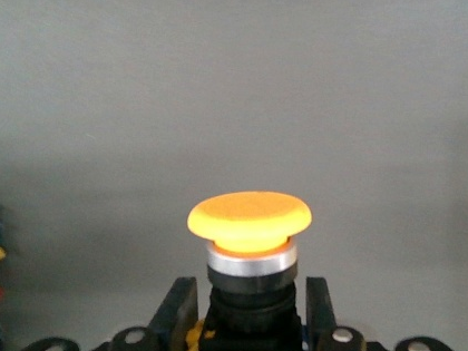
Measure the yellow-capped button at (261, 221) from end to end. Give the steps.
Real size ≈ 3.9 cm
Opposite edges: (189, 226), (311, 218)
Apparent size = sqrt((311 - 189)^2 + (226 - 218)^2) = 122 px
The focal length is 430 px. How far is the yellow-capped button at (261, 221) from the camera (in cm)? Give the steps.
Distance = focal length * real size / apparent size = 430 * 3.9 / 122 = 13.7 cm
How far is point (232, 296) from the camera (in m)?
0.13
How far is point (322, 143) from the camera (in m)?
0.33
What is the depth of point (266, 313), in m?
0.13
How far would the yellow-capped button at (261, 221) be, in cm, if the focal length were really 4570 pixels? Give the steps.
Distance = focal length * real size / apparent size = 4570 * 3.9 / 122 = 146.1 cm
